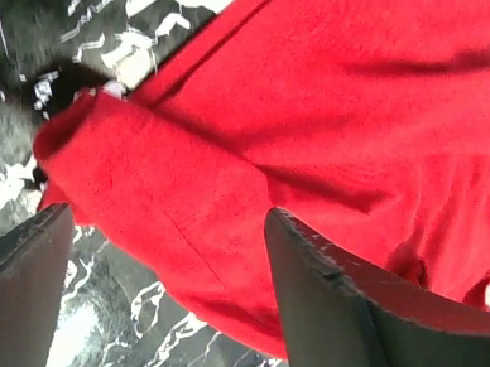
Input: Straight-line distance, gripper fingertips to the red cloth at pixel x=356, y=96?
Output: 5.1 inches.
